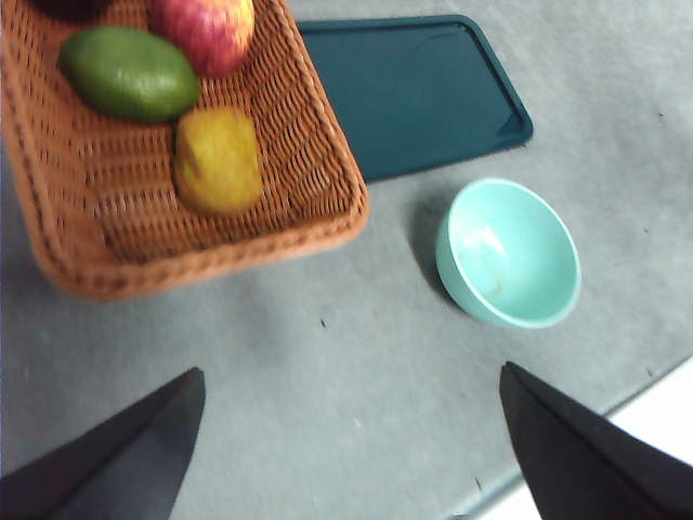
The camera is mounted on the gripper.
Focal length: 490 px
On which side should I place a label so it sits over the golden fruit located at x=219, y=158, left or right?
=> left
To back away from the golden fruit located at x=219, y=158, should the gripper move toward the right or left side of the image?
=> right
